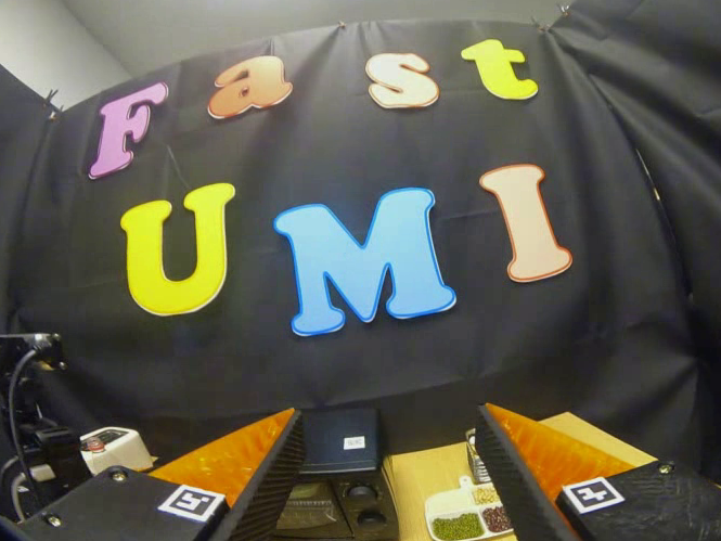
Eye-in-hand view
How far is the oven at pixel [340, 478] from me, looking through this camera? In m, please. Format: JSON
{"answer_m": 0.347}

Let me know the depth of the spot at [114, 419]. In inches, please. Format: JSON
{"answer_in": 26.1}

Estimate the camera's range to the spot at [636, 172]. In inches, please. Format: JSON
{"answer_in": 26.2}

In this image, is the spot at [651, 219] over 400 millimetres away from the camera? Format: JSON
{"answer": true}

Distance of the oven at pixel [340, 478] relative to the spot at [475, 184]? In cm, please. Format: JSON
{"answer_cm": 67.0}

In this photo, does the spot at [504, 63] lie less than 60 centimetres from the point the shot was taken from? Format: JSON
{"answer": false}

